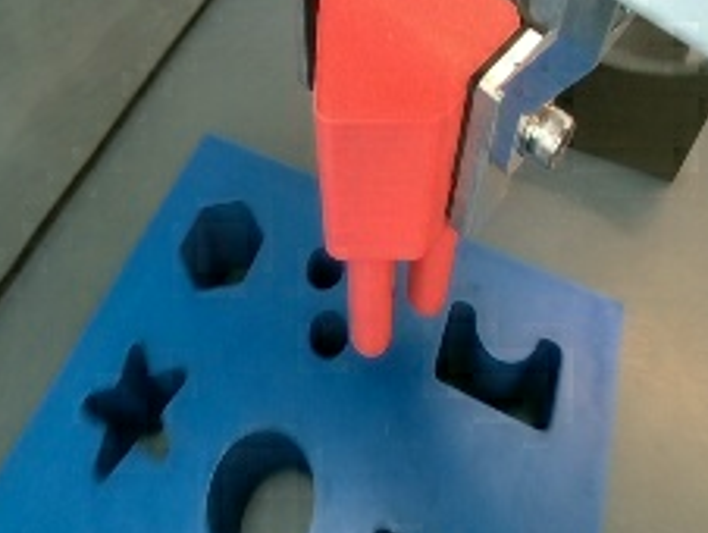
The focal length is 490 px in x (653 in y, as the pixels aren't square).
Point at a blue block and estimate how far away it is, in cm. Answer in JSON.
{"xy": [487, 474], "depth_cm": 19.3}
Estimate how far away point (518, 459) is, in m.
0.20
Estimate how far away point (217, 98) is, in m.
0.37
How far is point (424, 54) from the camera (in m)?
0.12
